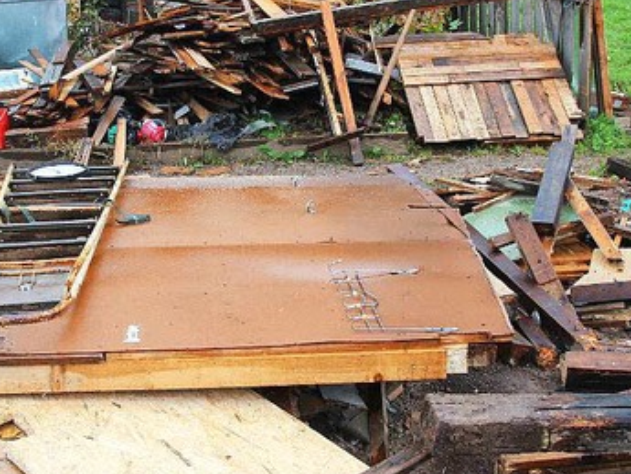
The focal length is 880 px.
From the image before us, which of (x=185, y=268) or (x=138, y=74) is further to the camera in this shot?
(x=138, y=74)

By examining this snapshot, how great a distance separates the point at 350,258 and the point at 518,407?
1.36 m

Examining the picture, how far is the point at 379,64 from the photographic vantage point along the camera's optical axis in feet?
32.7

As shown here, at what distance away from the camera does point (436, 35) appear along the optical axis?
34.5 feet

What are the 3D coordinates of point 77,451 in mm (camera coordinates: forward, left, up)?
(3395, 915, -822)

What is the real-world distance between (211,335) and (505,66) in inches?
274

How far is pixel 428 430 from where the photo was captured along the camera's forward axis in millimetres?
3494

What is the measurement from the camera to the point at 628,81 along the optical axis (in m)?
11.8

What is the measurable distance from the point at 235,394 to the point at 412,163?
17.7 ft

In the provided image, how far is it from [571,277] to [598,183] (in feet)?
6.99

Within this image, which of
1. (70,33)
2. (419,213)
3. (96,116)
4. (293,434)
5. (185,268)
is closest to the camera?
(293,434)

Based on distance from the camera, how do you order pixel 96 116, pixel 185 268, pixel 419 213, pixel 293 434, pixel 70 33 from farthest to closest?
1. pixel 70 33
2. pixel 96 116
3. pixel 419 213
4. pixel 185 268
5. pixel 293 434

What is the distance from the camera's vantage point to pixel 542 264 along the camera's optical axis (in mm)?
5150

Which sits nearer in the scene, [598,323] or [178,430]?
[178,430]

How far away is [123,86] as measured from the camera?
32.1ft

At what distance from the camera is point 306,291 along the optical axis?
4207 millimetres

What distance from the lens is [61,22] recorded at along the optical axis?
12282mm

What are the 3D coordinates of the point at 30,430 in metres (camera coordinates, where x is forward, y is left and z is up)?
(3.54, 1.15, -0.78)

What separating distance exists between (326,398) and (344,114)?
18.0ft

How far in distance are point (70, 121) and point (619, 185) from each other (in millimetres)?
5512

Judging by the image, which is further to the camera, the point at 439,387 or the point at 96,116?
the point at 96,116

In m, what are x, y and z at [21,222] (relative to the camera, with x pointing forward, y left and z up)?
(5.24, 1.76, 0.09)

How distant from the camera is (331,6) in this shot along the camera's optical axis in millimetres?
9819
